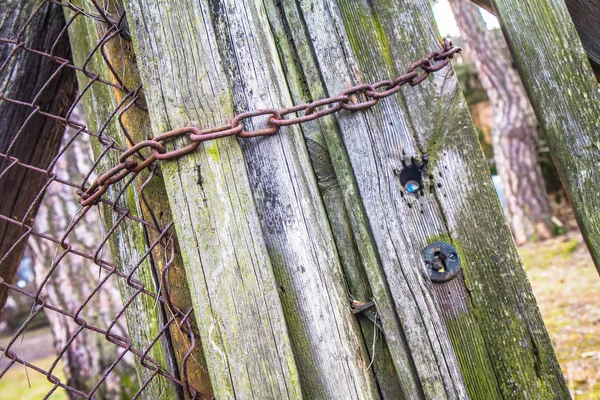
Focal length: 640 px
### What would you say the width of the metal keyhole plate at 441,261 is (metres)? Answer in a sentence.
The metal keyhole plate at 441,261 measures 0.049 m across.

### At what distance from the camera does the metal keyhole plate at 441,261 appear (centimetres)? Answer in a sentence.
The metal keyhole plate at 441,261 sits 77.2 cm from the camera.

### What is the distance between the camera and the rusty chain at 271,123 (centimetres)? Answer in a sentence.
Looking through the camera, the rusty chain at 271,123 is about 74.3 cm away.

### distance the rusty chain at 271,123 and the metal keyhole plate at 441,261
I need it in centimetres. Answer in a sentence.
The distance of the rusty chain at 271,123 from the metal keyhole plate at 441,261 is about 26.3 cm.

